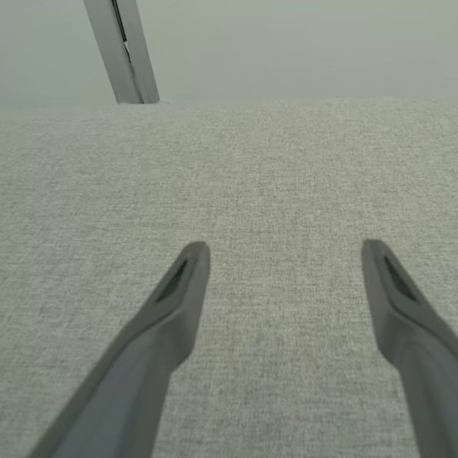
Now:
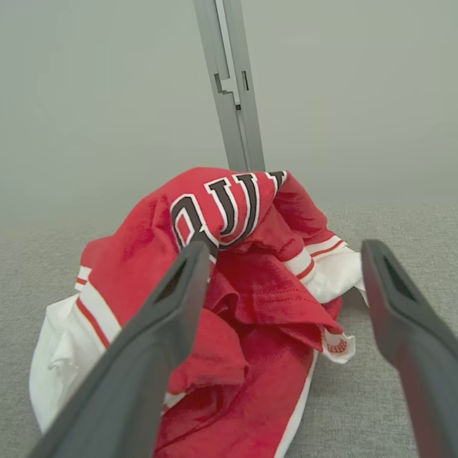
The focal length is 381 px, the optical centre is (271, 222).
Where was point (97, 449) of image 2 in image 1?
on the gripper
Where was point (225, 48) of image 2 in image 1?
out of view
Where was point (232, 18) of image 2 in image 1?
out of view
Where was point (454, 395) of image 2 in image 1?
on the gripper
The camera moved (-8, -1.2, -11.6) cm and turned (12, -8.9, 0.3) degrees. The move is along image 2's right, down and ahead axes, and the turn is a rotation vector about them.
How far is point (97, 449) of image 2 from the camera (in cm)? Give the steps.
In image 1: it moves with the camera, so can't triangulate
Depth ≈ 5.5 cm
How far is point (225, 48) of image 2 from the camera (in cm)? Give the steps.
In image 1: out of view, so can't triangulate
Depth ≈ 68.8 cm
